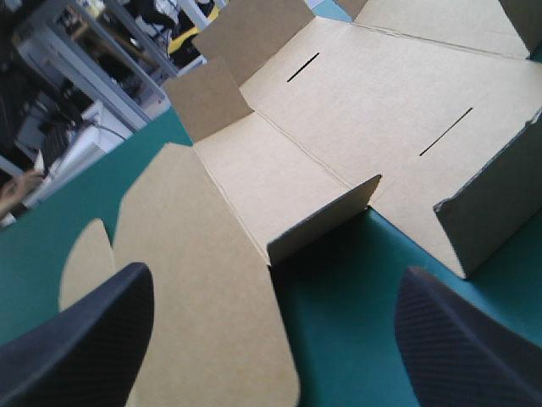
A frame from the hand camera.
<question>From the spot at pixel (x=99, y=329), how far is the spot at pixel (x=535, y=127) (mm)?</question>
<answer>206 millimetres</answer>
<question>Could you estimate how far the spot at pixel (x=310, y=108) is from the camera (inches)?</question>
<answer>17.7 inches</answer>
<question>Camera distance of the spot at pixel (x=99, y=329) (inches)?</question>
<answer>3.5 inches</answer>
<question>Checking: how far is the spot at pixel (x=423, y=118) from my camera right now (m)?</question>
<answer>0.345 metres</answer>
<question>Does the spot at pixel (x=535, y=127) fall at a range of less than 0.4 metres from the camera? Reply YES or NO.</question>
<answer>YES</answer>
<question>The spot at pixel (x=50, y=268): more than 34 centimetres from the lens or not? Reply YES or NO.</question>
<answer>YES</answer>
